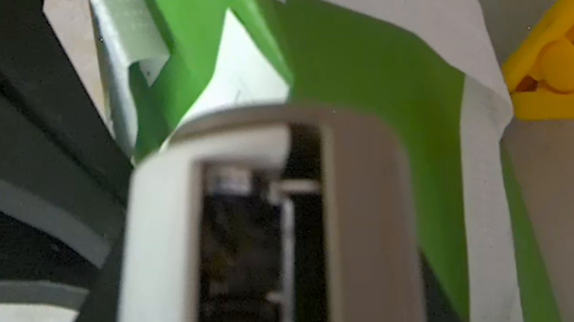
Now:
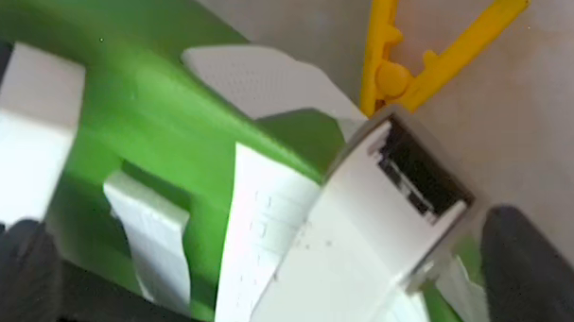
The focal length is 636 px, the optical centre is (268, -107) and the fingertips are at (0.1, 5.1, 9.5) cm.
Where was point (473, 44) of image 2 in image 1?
out of view
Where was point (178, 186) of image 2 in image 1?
[162, 14]
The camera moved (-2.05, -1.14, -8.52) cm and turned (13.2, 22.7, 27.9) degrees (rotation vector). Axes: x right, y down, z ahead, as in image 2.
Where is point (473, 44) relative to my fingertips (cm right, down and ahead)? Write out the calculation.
In image 1: out of view, so can't triangulate
Estimated depth ≈ 33.4 cm
Right of the camera ≈ 10.8 cm
Down from the camera ≈ 7.4 cm
Offset = (right, down, depth) - fingertips = (10.8, 7.4, 33.4) - (0.1, 5.1, 9.5) = (10.7, 2.3, 23.9) cm
Between the fingers? no
